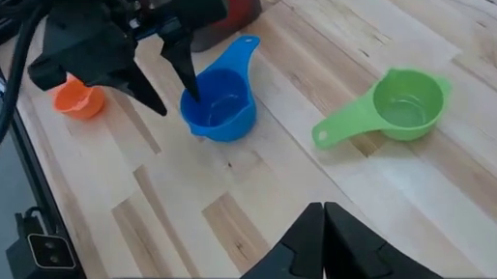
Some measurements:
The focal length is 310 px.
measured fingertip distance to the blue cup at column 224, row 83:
30.3 centimetres
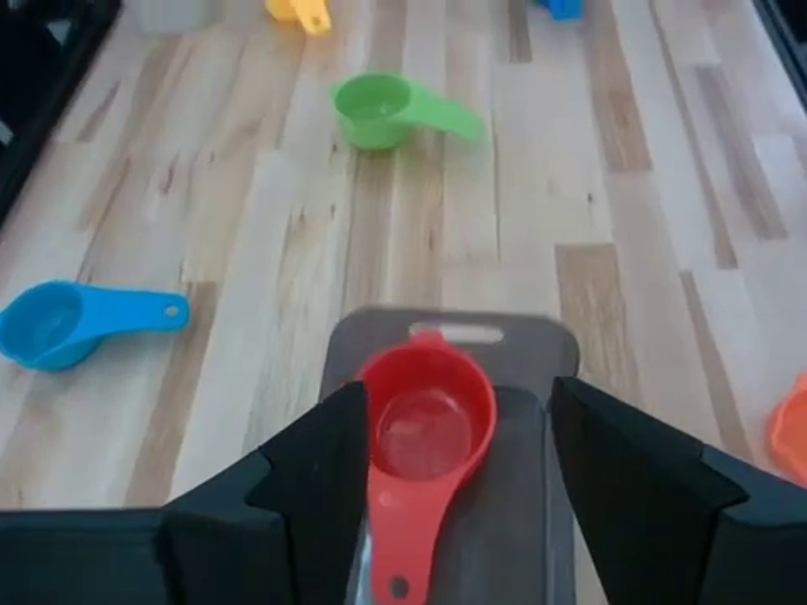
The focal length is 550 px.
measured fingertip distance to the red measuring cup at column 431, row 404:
24.9 centimetres
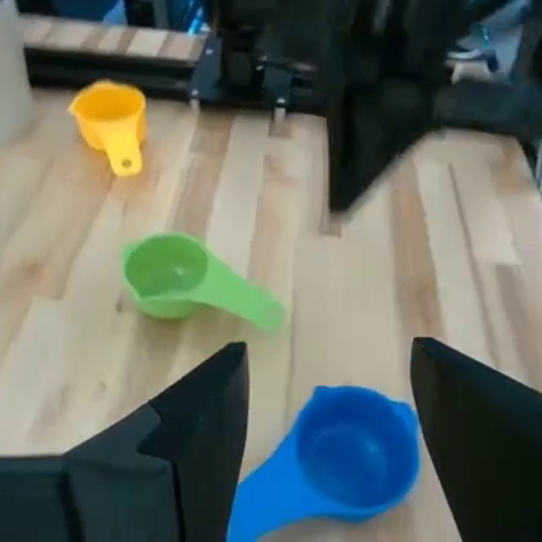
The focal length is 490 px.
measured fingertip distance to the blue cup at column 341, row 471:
25.7 centimetres
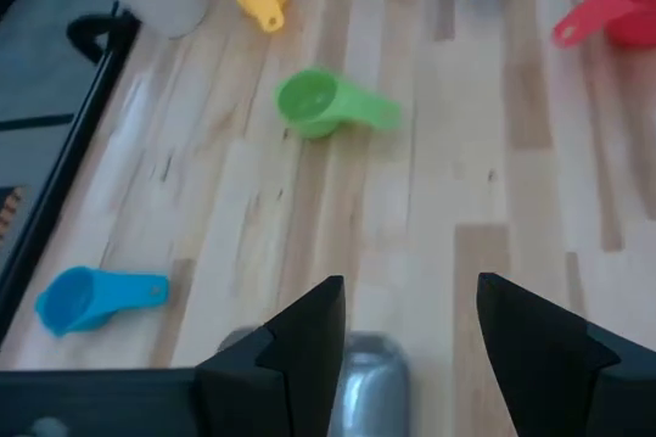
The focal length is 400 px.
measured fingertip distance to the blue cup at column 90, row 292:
44.2 centimetres
